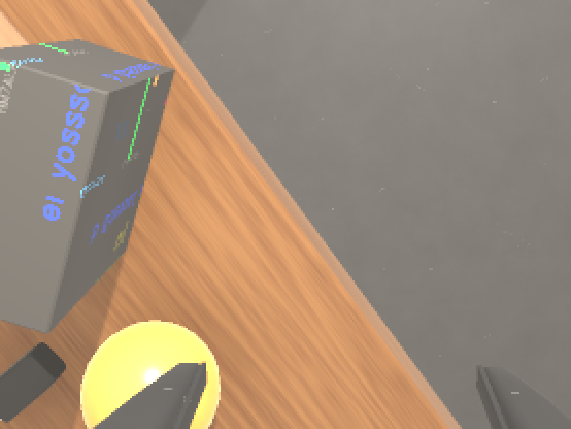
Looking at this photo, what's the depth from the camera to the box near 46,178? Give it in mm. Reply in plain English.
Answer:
The box near 46,178 is at a depth of 237 millimeters.
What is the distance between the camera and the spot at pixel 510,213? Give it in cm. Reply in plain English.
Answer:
Looking through the camera, the spot at pixel 510,213 is about 110 centimeters away.
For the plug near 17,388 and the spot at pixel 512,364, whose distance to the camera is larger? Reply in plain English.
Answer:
Out of the plug near 17,388 and the spot at pixel 512,364, the one further from the camera is the spot at pixel 512,364.
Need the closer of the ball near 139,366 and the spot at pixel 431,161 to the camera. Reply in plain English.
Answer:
When the ball near 139,366 and the spot at pixel 431,161 are compared by distance to the camera, the closer is the ball near 139,366.
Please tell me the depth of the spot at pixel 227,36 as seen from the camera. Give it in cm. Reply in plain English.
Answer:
From the lens, the spot at pixel 227,36 is about 106 centimeters away.
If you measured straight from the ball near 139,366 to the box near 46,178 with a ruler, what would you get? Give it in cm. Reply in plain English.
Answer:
The vector from the ball near 139,366 to the box near 46,178 has a length of 9 centimeters.
